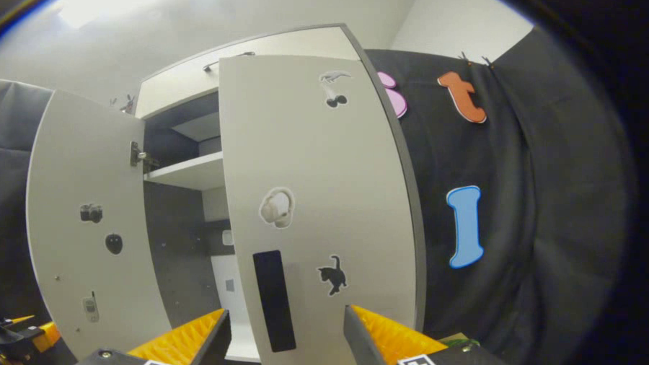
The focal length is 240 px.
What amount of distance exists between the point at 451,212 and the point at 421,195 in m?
0.143

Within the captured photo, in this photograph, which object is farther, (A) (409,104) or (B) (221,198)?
(A) (409,104)

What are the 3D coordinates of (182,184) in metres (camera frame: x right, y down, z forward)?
(-0.382, -0.006, 0.547)

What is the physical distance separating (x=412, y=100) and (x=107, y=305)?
1120mm

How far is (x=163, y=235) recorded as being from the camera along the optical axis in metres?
0.441

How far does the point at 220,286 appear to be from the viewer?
2.041ft

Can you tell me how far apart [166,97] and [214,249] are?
53.4cm

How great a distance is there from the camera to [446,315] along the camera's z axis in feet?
2.368

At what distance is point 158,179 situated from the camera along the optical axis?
453 millimetres

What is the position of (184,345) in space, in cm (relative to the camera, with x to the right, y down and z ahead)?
(-6.6, 9.0, 7.1)

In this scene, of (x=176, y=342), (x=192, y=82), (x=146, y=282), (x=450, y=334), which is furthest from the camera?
(x=450, y=334)

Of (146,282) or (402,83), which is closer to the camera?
(146,282)

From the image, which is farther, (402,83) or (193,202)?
(402,83)

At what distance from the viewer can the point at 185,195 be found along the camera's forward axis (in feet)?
1.885

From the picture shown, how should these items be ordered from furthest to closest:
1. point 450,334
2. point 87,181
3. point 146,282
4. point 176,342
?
point 450,334 > point 146,282 > point 87,181 > point 176,342

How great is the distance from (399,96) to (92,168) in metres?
0.961

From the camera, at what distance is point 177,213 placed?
0.519 m

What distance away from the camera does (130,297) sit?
0.268 metres

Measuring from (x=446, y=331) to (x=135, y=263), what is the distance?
1.137 meters

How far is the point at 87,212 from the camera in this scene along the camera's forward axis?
228 millimetres

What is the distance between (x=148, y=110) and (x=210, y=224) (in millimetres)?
440

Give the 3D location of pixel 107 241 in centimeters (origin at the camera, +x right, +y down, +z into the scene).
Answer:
(-37.6, 10.2, 26.1)

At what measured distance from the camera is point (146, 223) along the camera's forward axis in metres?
0.391
